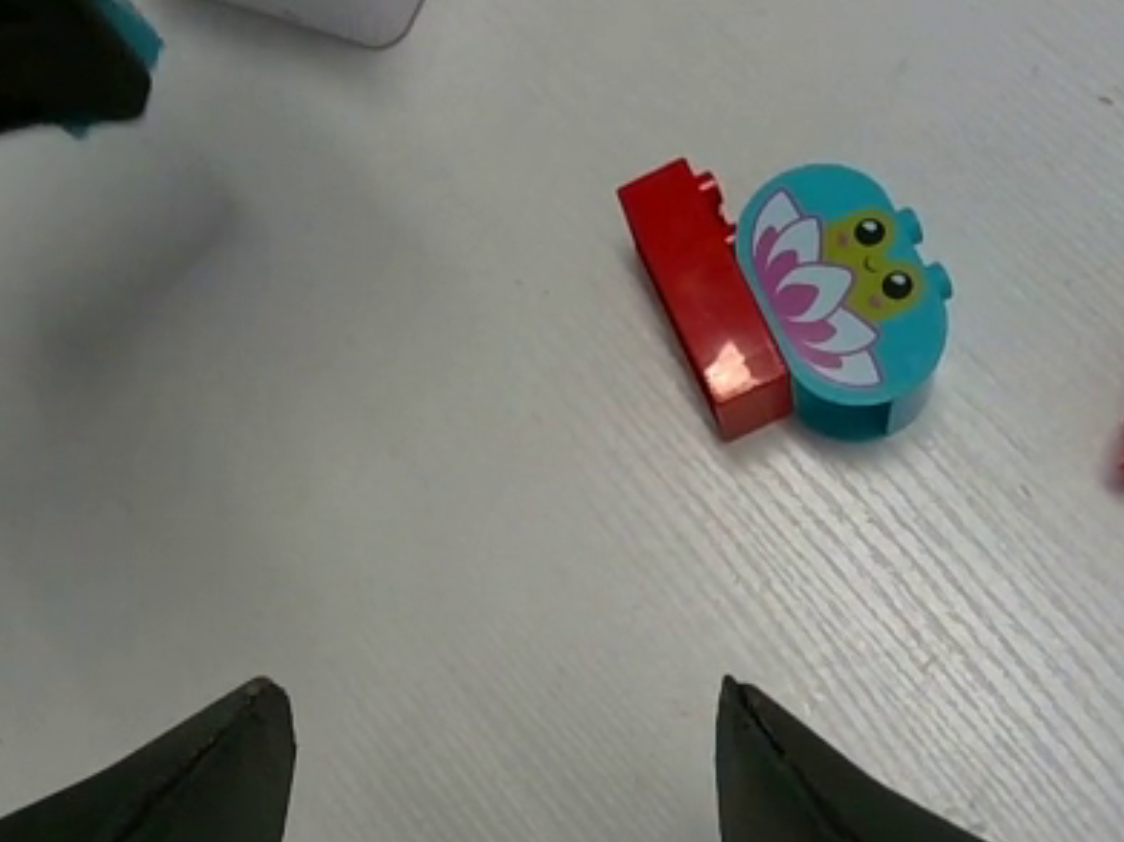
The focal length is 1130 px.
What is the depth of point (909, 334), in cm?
25.9
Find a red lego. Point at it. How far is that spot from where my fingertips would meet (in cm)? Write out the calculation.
Where the fingertips would meet: at (502, 708), depth ≈ 14.9 cm
Red lego: at (674, 205), depth ≈ 27.8 cm
Forward = object depth − fingertip depth = 27.8 − 14.9 = 12.9 cm
Right of the fingertips ≈ 3.7 cm
Down from the fingertips ≈ -11.0 cm
Total distance = √(forward² + right² + down²) = √(12.9² + 3.7² + (-11.0)²) = 17.4 cm
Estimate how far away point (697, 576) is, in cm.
29.3
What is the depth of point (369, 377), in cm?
32.4
